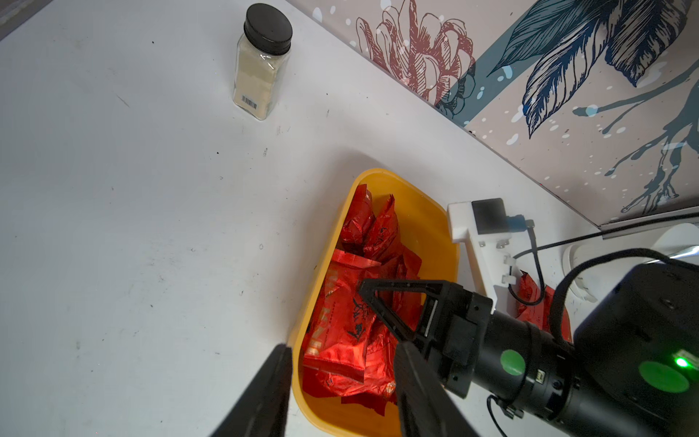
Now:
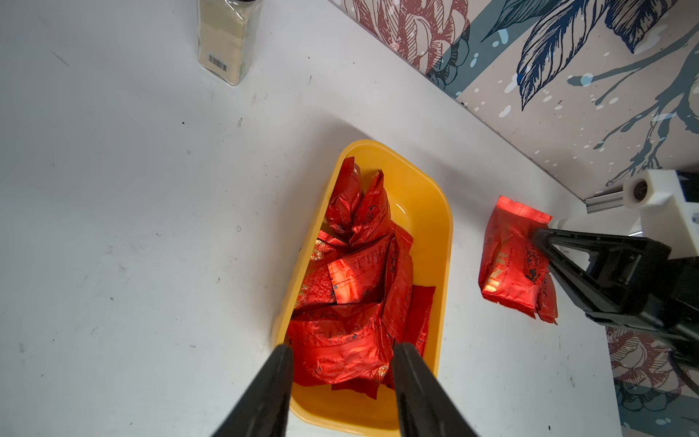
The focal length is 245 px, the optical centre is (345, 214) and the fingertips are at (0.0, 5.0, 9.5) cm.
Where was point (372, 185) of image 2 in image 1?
[383, 209]
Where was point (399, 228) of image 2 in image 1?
[407, 250]
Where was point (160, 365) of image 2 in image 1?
[188, 369]
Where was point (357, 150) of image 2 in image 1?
[369, 177]
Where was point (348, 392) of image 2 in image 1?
[357, 406]
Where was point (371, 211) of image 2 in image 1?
[382, 233]
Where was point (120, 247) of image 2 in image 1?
[160, 260]
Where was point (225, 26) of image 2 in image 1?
[258, 73]
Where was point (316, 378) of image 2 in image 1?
[327, 390]
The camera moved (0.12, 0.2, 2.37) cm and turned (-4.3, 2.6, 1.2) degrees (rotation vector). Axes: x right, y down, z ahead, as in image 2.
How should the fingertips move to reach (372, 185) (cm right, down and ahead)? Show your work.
Match in image 1: (383, 209)
Lens distortion: small
With the camera's turn undone = (383, 209) rotated by (4.3, -2.6, -1.2) degrees = (372, 190)
Shift in y = 190 − 185 = 5 px, too small to triangulate
Estimated depth ≈ 28.6 cm
Right of the camera ≈ 3.1 cm
Down from the camera ≈ -3.1 cm
Offset = (right, down, depth) − fingertips = (3.1, -3.1, 28.6) − (0.0, 5.0, 9.5) = (3.1, -8.1, 19.1) cm
Would the fingertips close on that exact spot? no
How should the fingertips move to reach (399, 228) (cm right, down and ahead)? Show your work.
Match in image 1: (407, 250)
Lens distortion: small
With the camera's turn undone = (407, 250) rotated by (4.3, -2.6, -1.2) degrees = (395, 230)
Shift in x = 395 − 399 = -4 px, too small to triangulate
Estimated depth ≈ 32.8 cm
Right of the camera = (x − centre x) × depth / focal length = (399 − 345) × 32.8 / 245 = 7.2 cm
Down from the camera = (y − centre y) × depth / focal length = (228 − 214) × 32.8 / 245 = 1.9 cm
Offset = (right, down, depth) − fingertips = (7.2, 1.9, 32.8) − (0.0, 5.0, 9.5) = (7.2, -3.1, 23.3) cm
Would the fingertips close on that exact spot? no
